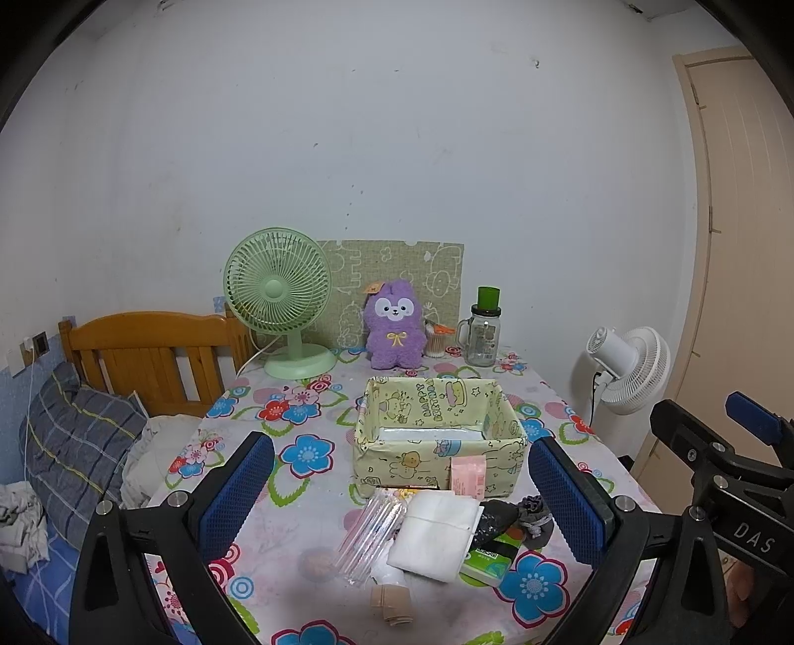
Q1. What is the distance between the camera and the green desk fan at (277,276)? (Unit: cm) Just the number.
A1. 50.4

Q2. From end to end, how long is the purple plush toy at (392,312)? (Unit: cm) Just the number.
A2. 20.3

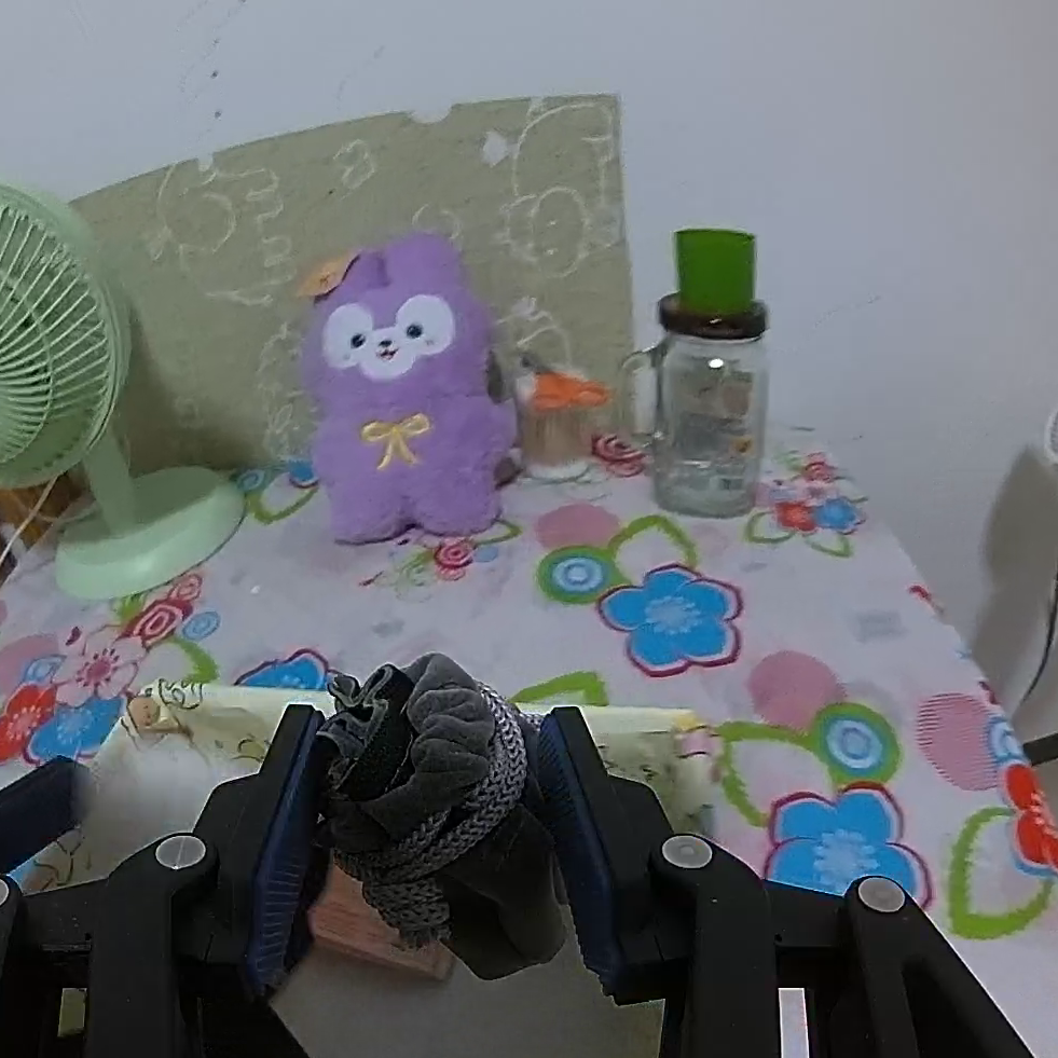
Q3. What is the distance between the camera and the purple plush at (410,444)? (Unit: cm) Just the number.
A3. 41.8

